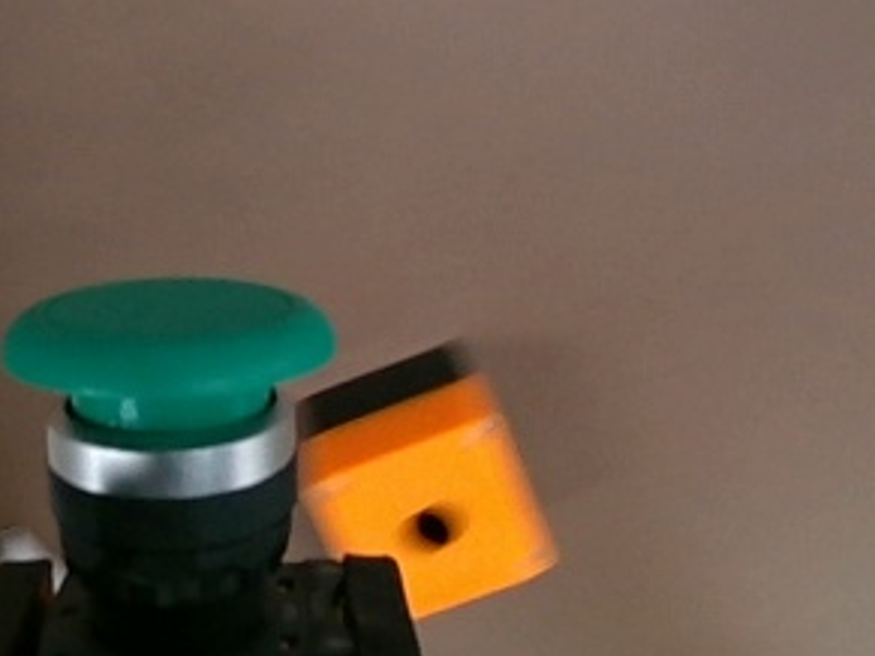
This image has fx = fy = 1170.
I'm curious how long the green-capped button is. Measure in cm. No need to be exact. close to 4cm
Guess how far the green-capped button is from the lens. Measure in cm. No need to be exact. 12cm from the camera.
